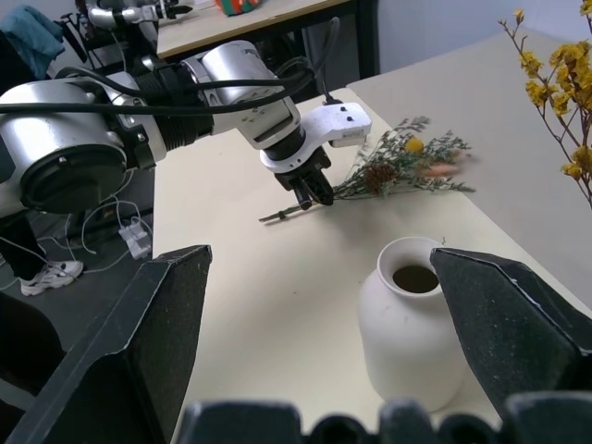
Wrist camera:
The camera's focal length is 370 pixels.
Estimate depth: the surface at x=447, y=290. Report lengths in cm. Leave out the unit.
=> 9.6
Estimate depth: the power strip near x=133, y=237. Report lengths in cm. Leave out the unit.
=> 147.5
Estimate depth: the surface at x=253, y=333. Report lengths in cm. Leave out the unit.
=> 35.4
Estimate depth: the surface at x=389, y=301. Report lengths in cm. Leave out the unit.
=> 22.5
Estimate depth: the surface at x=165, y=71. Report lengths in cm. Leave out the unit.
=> 27.4
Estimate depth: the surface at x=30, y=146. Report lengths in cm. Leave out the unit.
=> 21.7
